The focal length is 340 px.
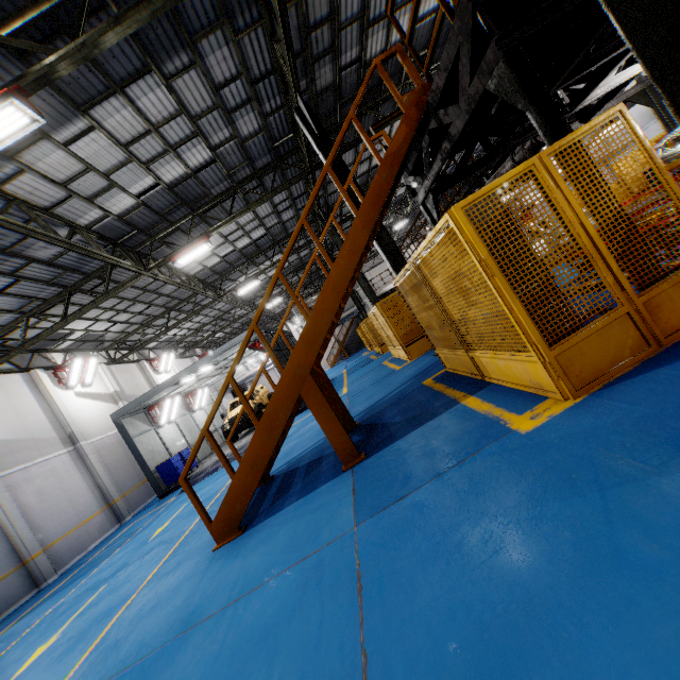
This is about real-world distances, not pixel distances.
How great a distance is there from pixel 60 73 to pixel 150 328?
61.3 ft

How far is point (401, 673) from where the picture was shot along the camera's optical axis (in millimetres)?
1812

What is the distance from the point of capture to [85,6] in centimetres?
564

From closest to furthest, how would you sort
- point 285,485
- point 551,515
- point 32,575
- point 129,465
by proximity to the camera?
point 551,515 < point 285,485 < point 32,575 < point 129,465

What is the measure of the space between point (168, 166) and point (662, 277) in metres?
12.1

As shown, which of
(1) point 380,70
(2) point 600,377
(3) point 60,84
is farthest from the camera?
(3) point 60,84

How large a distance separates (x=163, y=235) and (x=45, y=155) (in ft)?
17.3

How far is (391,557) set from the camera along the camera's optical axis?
107 inches

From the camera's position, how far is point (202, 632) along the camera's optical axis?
10.8ft

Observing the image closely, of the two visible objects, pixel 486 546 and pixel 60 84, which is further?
pixel 60 84

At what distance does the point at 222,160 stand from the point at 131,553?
1195cm

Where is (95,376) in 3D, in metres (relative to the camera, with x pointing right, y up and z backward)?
(-13.57, -2.03, -18.84)

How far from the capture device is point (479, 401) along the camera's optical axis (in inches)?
185

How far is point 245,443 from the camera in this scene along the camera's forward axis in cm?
1523

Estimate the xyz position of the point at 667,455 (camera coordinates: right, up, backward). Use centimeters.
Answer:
(205, -72, -212)

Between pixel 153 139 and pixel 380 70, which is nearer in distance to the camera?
pixel 380 70

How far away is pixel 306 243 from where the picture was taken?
20797 mm

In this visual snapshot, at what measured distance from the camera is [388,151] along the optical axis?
5293 millimetres

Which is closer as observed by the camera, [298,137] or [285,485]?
[285,485]

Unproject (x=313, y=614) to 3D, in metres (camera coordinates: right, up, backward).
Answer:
(-0.20, -2.12, -2.62)

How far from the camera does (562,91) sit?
764 centimetres

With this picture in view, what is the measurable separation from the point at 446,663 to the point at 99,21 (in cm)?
1022

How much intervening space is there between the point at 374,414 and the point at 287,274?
22783 mm
